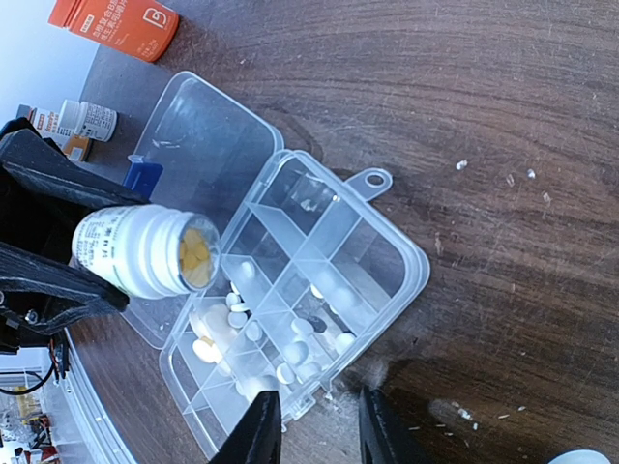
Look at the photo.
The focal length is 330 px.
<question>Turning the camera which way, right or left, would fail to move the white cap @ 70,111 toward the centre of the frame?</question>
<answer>right</answer>
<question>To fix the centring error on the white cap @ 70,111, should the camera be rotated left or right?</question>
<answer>left</answer>
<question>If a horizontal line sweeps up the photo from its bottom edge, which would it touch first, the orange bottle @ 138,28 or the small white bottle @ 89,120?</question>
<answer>the small white bottle</answer>
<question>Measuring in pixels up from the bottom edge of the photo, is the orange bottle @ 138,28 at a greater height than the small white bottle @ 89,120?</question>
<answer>yes</answer>
